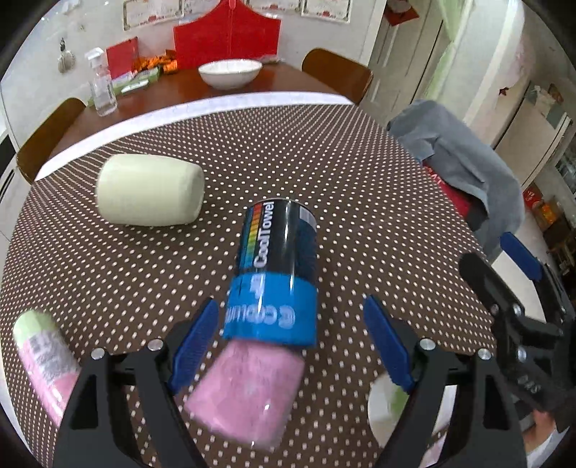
Q: Pick the farther one: the spot at (223,382) or the grey-draped chair.
A: The grey-draped chair
Q: How far from the spot at (227,132) is the white bowl near (230,74)?
A: 23.0 centimeters
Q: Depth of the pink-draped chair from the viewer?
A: I don't see a pink-draped chair.
Q: Do you have the brown polka-dot tablecloth in sight? Reply YES or NO.
A: YES
